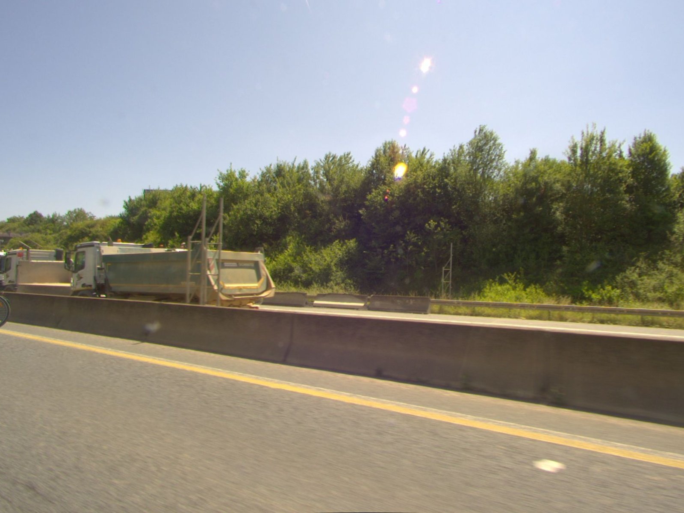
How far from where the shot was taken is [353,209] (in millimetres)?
42290

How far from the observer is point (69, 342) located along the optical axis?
8.89 metres

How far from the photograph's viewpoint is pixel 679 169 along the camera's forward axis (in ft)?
96.4

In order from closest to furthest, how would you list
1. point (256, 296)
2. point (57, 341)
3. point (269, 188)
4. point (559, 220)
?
point (57, 341) → point (256, 296) → point (559, 220) → point (269, 188)

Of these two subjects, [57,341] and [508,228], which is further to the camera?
[508,228]

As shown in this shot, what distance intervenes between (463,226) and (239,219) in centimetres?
2419

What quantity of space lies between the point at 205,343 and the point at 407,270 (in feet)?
79.8

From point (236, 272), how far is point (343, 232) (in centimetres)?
2610

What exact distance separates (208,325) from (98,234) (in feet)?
248

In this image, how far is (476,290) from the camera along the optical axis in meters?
27.1

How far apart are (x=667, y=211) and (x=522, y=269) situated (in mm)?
10574

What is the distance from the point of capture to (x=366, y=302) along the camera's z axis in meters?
26.6

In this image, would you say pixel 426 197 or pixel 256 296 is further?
pixel 426 197

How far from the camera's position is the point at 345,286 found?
3307cm

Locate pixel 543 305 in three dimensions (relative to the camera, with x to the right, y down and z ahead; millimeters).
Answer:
(10442, 2406, 21202)

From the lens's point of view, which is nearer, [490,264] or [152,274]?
[152,274]

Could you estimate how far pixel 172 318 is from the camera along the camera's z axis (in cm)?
904

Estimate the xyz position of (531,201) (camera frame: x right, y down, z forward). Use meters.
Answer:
(13.20, -3.67, 28.64)

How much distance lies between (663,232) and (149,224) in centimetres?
5747

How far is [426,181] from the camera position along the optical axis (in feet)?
110

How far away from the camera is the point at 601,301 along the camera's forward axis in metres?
22.0

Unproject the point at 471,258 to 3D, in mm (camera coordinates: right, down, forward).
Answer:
(9782, 125, 31190)

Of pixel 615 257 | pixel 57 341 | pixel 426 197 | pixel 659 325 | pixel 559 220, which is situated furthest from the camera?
pixel 426 197
